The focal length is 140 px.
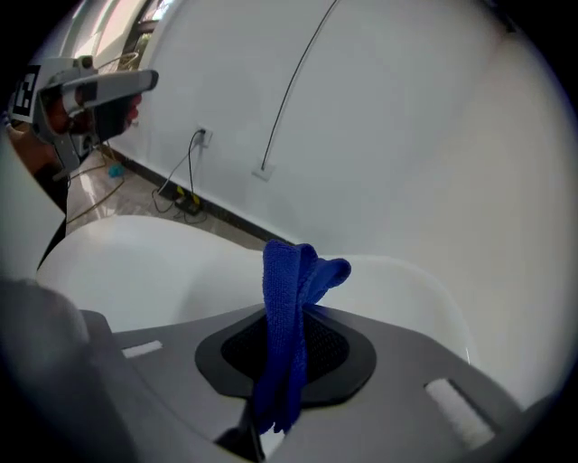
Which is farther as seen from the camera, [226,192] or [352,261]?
[226,192]

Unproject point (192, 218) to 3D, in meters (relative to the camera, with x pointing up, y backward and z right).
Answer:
(0.080, -0.666, -0.541)

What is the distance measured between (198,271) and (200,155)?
26.83 inches

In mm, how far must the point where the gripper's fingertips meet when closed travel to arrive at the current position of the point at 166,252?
168

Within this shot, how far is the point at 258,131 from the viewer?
0.502 meters

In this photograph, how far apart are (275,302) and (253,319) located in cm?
1.7

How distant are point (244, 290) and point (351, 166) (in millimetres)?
649

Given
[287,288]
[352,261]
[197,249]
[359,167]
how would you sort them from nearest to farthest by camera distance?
[287,288]
[197,249]
[352,261]
[359,167]

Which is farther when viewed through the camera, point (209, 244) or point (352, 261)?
point (352, 261)

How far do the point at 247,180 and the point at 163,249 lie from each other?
0.568 metres

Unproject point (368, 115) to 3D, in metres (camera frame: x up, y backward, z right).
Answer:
(0.483, -0.413, 0.321)

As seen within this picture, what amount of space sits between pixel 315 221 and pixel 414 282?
613mm

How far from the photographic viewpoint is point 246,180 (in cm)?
63.9

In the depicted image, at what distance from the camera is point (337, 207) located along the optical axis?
2.299 ft

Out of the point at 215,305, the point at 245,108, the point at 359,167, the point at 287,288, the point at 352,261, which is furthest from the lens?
the point at 359,167

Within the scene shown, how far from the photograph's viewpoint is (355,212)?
0.710m

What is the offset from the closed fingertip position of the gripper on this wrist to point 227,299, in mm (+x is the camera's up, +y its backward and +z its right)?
(-29, -42, -70)

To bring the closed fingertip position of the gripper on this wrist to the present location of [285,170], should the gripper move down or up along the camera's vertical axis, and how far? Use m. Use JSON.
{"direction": "up", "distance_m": 0.343}

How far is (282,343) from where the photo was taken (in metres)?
0.074

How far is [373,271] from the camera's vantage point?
20.7 cm

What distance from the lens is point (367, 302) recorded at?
20.2 cm

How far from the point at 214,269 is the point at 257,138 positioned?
1.906 feet

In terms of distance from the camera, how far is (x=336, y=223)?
76.4 cm

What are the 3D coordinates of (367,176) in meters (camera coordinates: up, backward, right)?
(0.271, -0.584, 0.373)

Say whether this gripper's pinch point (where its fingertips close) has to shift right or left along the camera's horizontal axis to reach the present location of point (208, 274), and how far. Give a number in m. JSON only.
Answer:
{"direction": "left", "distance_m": 0.100}

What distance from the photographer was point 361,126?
446 mm

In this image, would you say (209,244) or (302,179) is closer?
(209,244)
